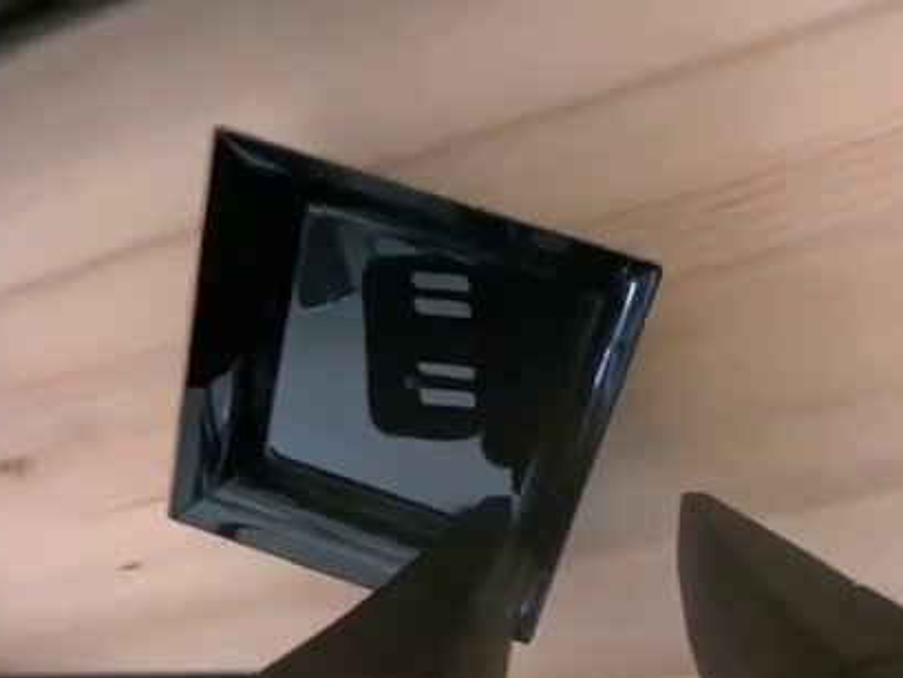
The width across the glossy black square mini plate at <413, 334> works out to 6.4 centimeters.
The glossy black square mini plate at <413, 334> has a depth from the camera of 11.1 centimeters.
